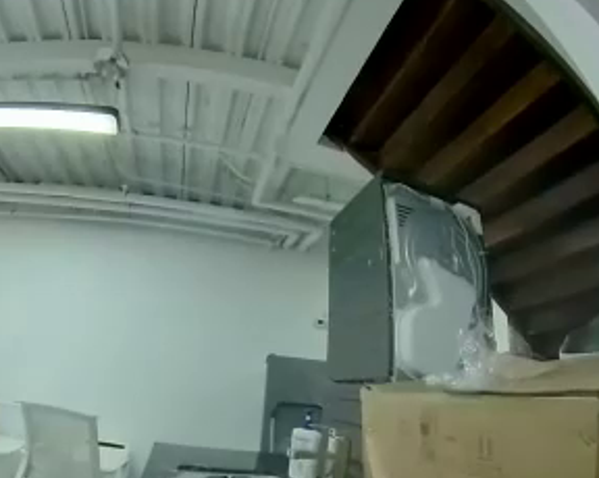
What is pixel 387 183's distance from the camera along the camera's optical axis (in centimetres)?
132.8

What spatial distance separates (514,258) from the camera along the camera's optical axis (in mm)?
1909

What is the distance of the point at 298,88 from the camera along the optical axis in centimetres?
175.3

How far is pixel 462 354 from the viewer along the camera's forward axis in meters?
0.603

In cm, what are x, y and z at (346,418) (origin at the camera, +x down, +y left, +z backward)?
(70.0, -21.4, -113.0)

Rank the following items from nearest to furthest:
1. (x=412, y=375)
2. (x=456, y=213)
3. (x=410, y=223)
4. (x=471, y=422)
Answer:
(x=471, y=422) < (x=412, y=375) < (x=410, y=223) < (x=456, y=213)

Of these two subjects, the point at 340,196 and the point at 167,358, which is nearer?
the point at 167,358

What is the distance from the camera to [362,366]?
1146 millimetres

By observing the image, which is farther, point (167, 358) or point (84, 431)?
point (167, 358)

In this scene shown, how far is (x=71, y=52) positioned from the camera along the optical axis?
1453 mm

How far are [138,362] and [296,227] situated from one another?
1.816m

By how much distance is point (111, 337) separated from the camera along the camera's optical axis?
7.402 feet

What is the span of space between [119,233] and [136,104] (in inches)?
48.53

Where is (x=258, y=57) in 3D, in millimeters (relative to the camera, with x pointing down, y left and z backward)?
(-1079, 199, -1825)

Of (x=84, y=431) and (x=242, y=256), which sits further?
(x=242, y=256)

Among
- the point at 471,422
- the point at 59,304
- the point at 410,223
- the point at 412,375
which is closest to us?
the point at 471,422

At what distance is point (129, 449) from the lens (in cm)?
181.2

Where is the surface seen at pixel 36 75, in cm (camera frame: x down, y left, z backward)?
(-120.5, 161.6, -161.6)

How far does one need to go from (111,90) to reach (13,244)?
5.864 feet

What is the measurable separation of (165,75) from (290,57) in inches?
27.96

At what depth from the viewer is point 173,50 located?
1655 millimetres

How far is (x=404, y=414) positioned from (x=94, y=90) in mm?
2430

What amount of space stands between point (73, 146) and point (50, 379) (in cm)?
202.2
